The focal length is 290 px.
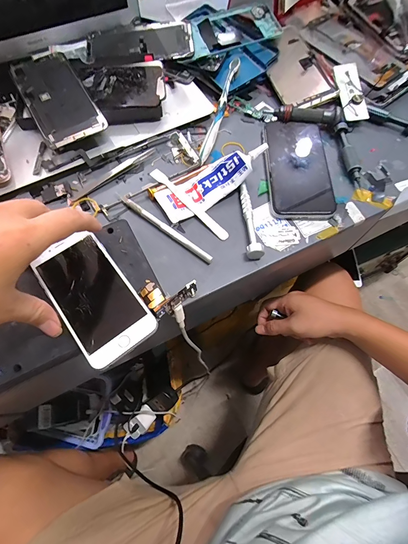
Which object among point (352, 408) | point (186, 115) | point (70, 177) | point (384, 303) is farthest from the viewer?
point (384, 303)

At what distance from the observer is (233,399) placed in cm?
92.2

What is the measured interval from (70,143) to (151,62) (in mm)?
160

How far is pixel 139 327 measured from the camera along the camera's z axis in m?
0.254

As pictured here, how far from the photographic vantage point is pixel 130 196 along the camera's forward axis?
334 millimetres

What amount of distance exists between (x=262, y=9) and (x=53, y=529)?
79.2cm

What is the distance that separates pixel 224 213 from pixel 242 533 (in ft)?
1.227

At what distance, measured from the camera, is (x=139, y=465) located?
838 millimetres

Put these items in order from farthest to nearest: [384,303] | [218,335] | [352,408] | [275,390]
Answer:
[384,303]
[218,335]
[275,390]
[352,408]

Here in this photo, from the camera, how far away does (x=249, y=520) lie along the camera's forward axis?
342 millimetres

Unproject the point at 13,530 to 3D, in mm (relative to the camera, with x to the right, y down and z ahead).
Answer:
(-244, 332, 368)

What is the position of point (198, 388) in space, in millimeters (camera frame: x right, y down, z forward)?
(-17, 378, 929)

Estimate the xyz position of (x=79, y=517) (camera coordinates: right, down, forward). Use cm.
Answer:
(-16.9, 33.4, 39.1)

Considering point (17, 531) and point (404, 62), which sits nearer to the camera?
point (17, 531)

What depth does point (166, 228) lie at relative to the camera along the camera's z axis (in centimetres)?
31.7

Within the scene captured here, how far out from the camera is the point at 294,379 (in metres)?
0.478

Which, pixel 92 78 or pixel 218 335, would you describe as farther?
pixel 218 335

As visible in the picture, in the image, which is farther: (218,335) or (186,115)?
(218,335)

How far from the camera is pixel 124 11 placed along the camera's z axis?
1.456ft

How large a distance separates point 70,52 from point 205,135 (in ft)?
0.813

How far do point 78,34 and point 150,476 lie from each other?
1.018 m

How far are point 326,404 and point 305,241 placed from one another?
0.275 metres

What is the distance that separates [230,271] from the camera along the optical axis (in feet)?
1.004
